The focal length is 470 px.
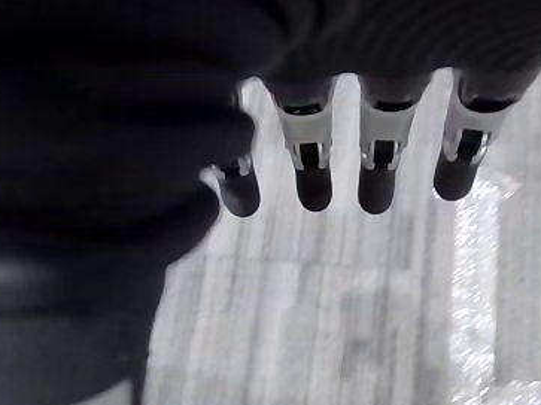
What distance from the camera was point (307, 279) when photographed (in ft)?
2.162

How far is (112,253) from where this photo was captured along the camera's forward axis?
0.226 ft

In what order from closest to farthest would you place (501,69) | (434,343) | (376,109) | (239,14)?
(239,14) → (501,69) → (376,109) → (434,343)

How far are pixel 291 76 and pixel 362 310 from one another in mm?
574

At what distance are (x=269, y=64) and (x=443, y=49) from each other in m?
0.031

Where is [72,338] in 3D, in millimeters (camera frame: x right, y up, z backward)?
(-28, -20, -69)

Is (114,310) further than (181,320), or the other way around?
(181,320)

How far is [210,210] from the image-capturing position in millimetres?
82

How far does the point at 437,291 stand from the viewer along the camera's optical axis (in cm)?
60.7

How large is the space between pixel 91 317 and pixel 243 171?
0.335ft

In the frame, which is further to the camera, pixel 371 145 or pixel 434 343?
pixel 434 343

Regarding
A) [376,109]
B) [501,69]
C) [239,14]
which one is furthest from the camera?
[376,109]

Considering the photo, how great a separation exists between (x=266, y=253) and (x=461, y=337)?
0.295m

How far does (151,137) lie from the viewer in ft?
0.211

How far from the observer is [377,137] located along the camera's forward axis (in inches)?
6.64

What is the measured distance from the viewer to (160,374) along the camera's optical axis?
676mm

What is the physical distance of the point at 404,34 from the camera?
0.077m

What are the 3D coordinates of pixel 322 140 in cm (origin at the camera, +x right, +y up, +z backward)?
(1.8, 2.0, -15.9)

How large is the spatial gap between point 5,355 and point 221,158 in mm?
42

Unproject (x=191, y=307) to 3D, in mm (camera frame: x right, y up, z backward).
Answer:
(-116, -156, -693)

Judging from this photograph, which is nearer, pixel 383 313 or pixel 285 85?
pixel 285 85

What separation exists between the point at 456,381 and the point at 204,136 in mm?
606

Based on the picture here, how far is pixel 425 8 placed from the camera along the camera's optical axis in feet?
0.236
